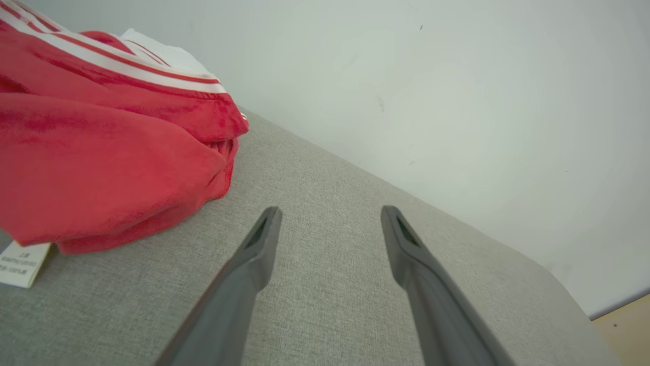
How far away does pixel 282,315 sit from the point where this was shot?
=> 168 mm
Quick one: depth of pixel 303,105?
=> 572 mm
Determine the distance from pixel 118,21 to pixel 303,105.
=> 423 mm
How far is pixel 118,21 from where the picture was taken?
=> 496 mm
